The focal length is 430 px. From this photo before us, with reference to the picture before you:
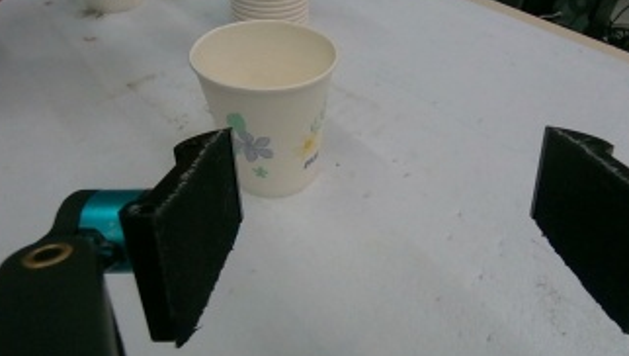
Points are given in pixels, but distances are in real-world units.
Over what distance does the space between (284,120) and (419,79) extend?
0.175 m

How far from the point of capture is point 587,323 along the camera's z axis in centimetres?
19.4

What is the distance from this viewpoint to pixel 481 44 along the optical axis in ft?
1.289

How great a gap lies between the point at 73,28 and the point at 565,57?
0.455m

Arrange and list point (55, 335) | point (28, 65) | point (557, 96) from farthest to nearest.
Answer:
point (28, 65), point (557, 96), point (55, 335)

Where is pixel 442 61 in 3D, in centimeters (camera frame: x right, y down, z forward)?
(11.4, -10.3, 36.8)

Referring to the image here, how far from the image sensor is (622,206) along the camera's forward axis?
0.074 meters

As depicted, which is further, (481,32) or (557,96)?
(481,32)

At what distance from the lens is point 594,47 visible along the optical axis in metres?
0.391

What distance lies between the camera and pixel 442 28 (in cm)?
41.6

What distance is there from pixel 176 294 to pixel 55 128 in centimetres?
27.5

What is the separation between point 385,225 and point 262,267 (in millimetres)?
71

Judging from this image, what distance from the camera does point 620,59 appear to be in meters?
0.376

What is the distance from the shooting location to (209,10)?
0.437 meters

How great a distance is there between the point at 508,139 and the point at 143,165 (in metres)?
0.246

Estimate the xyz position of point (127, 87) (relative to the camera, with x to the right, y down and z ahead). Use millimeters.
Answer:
(-141, -70, 338)

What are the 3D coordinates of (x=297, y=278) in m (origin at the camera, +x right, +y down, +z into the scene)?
(-0.008, 0.050, 0.215)

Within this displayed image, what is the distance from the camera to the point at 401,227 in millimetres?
237

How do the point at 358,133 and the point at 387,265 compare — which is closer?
the point at 387,265

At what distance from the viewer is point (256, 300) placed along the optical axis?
0.679ft

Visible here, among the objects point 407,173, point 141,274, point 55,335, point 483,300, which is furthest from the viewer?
point 407,173

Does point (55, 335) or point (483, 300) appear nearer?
point (55, 335)

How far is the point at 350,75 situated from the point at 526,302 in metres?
0.222
